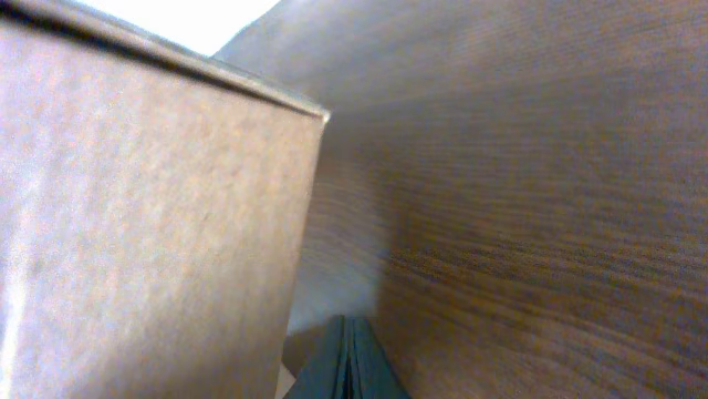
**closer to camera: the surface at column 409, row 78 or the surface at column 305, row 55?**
The surface at column 409, row 78.

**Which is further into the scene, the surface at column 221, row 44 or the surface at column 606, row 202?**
The surface at column 221, row 44.

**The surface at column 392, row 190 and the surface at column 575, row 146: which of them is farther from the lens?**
The surface at column 392, row 190.

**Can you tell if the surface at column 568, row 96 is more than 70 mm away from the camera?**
Yes.

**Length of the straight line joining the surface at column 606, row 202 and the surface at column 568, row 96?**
42 mm.

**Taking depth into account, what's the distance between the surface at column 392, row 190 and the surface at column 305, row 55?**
179 mm.

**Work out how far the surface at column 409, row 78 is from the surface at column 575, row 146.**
101 mm.

